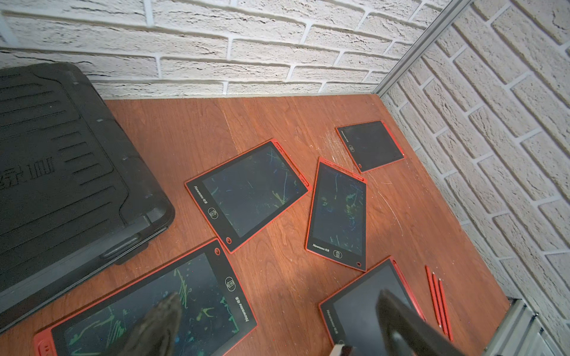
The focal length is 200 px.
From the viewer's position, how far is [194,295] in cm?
29.5

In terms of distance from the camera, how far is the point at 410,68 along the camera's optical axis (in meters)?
0.652

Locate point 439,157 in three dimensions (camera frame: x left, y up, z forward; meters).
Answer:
(-0.503, 0.075, 0.634)

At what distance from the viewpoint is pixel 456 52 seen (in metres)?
0.549

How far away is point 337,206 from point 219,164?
10.66 inches

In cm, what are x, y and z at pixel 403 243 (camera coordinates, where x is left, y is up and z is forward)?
(-29.6, -13.7, 48.1)

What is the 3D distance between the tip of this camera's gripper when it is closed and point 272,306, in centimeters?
27.0

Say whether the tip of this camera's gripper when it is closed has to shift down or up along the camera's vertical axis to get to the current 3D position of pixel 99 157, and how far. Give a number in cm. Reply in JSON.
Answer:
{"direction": "up", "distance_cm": 8.1}

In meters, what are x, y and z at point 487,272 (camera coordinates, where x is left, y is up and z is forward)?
(-0.568, -0.229, 0.547)

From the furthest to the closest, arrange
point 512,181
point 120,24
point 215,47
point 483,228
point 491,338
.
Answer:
point 483,228, point 512,181, point 491,338, point 215,47, point 120,24

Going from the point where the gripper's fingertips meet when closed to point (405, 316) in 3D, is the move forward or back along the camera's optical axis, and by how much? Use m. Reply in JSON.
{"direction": "back", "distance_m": 0.020}

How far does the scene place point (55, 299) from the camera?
0.221 meters

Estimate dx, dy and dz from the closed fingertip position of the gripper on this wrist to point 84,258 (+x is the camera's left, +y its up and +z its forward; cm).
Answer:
(21.5, -2.6, 12.1)

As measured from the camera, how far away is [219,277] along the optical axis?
1.035 feet

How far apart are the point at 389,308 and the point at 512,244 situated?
2.411 feet

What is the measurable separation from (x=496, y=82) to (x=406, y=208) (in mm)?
362

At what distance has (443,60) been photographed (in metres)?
0.578

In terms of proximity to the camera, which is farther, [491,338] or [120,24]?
[491,338]

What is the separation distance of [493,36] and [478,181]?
0.343m

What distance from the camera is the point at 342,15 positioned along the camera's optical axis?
447mm

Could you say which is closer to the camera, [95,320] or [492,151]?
[95,320]

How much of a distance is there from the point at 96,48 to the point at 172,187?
9.53 inches

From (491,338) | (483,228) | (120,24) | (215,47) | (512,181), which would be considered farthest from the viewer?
(483,228)

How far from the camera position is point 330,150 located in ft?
1.718

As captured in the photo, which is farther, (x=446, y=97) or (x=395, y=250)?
(x=446, y=97)

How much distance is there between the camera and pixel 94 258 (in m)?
0.223

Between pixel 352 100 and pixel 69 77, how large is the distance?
666mm
